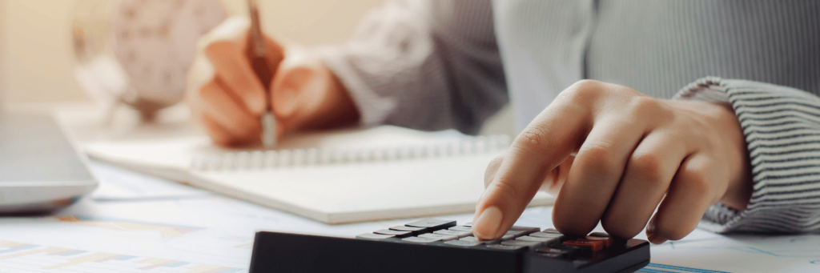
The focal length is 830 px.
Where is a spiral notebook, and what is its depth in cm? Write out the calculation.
Pixel: (331, 172)
Edges: (84, 149), (550, 198)
Span in the image = √((550 − 84)² + (198 − 149)²) = 469 px
Real span ≈ 24.4 cm
Distance = focal length × real span ÷ span in the image = 830 × 24.4 ÷ 469 = 43.2 cm
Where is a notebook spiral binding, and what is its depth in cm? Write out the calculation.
Pixel: (350, 154)
Edges: (190, 164), (510, 142)
Span in the image = √((510 − 190)² + (164 − 142)²) = 321 px
Real span ≈ 18.0 cm
Distance = focal length × real span ÷ span in the image = 830 × 18.0 ÷ 321 = 46.5 cm
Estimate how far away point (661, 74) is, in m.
0.42
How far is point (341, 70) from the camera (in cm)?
66.3
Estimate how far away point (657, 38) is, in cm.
42.2
